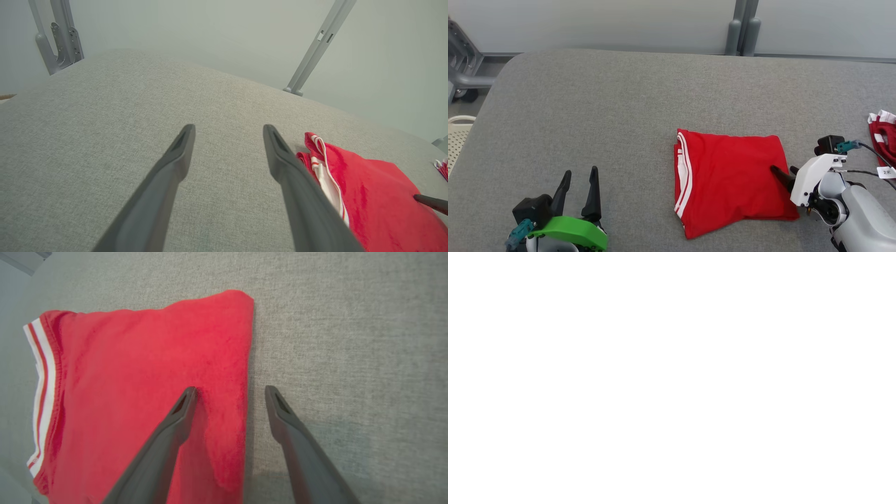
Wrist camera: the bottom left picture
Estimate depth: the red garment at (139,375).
5.3 inches
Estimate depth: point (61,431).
6.1 inches
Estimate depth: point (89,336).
6.0 inches
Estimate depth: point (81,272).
9.5 inches
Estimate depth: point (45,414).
6.1 inches
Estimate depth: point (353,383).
3.6 inches
